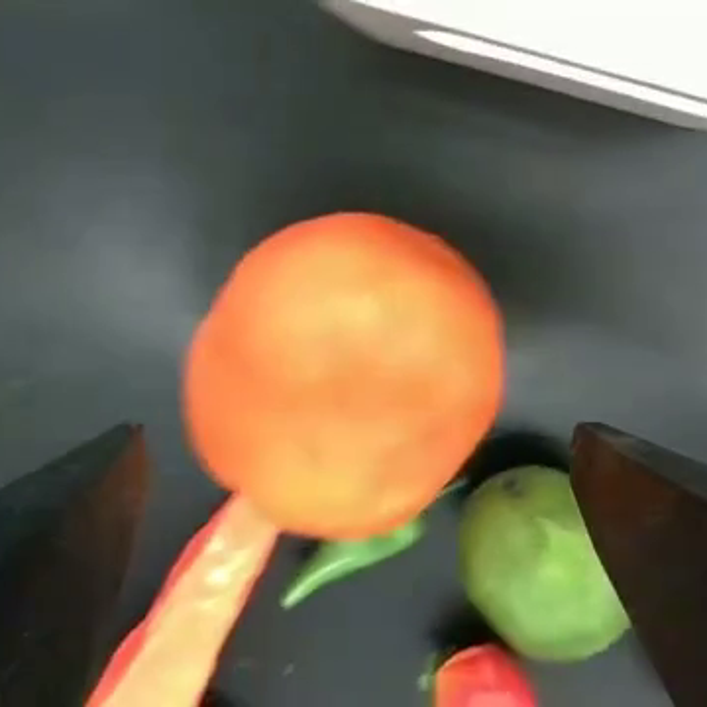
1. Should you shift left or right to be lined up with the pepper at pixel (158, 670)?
left
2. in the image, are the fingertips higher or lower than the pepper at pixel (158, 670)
The fingertips are higher in the image.
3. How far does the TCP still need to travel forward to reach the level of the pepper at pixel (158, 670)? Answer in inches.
Something like 2.3in.
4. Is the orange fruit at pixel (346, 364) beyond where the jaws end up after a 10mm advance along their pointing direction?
yep
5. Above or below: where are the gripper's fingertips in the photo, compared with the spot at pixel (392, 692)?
In the photo, the gripper's fingertips are above the spot at pixel (392, 692).
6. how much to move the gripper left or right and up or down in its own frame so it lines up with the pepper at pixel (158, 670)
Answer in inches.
It's 2.4in left and 4.4in down.
